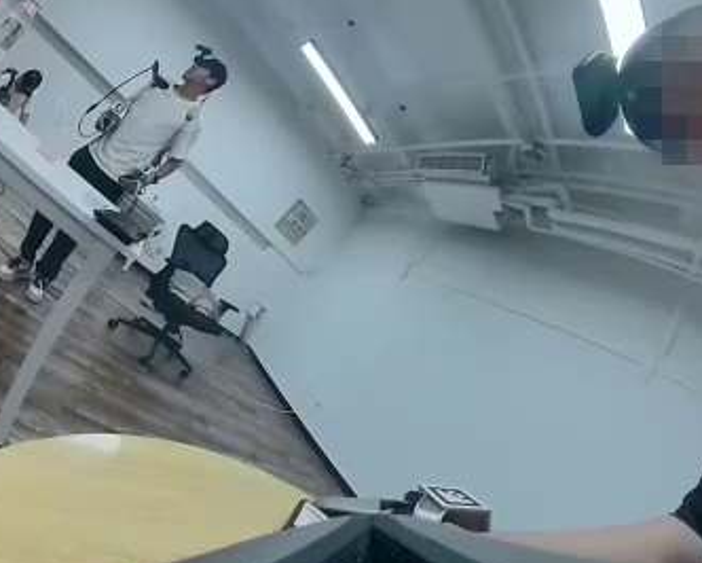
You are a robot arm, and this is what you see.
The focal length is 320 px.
**Question:** distance from camera to the point at x=282, y=407 in cm? Roughly is fine. Digits only.
**Answer:** 364

**Question:** Locate a person with one point. Not visible? Then just say "can't see it".
**Answer:** x=146, y=132

